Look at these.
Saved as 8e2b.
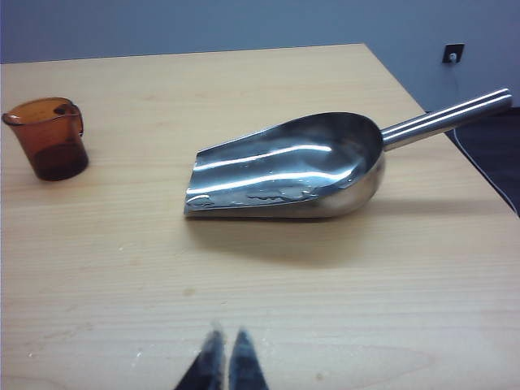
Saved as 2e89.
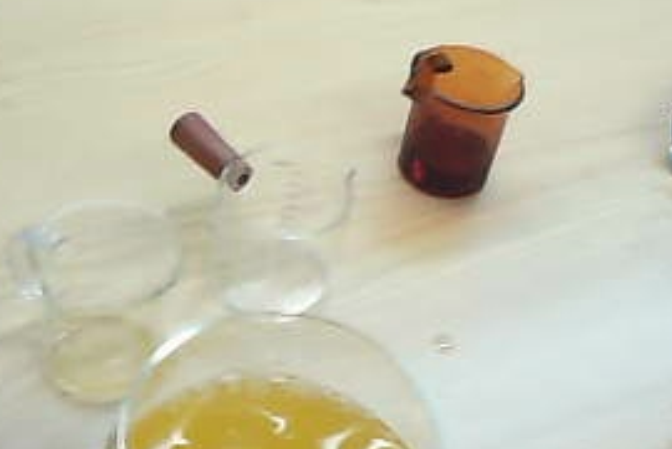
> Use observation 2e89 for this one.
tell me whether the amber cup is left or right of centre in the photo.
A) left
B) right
B
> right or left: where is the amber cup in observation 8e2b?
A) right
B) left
B
